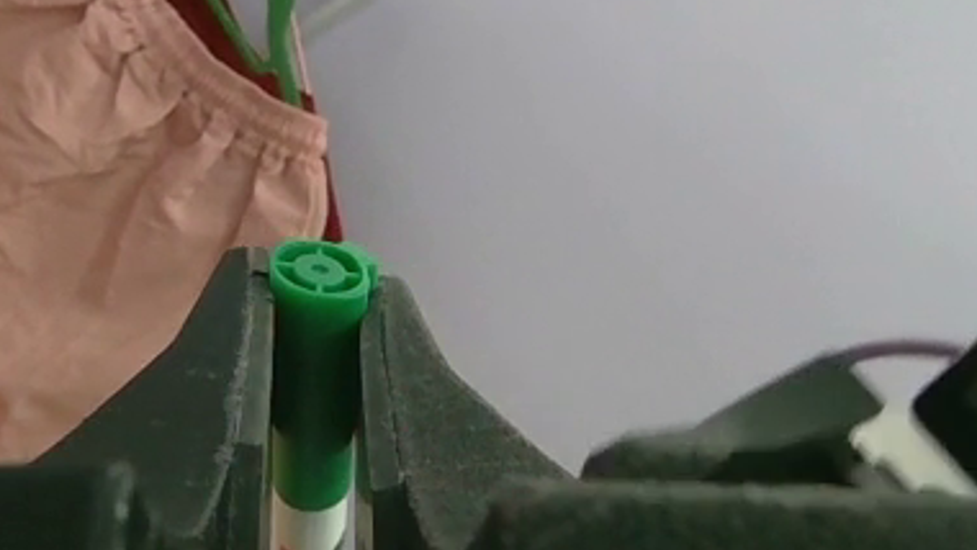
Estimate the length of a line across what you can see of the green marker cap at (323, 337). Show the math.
Real size ≈ 3.0 cm
Opposite edges: (323, 242), (323, 507)
Size in pixels = 507 − 242 = 265 px
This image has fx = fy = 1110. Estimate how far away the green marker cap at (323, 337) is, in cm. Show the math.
Distance from the camera = focal length × real size ÷ size in pixels = 1110 × 3.0 ÷ 265 = 12.6 cm
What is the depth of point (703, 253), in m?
0.84
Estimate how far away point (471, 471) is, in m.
0.08
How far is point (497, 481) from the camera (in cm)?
7.8
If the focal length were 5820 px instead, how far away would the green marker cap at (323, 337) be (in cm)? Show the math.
Distance from the camera = focal length × real size ÷ size in pixels = 5820 × 3.0 ÷ 265 = 65.9 cm
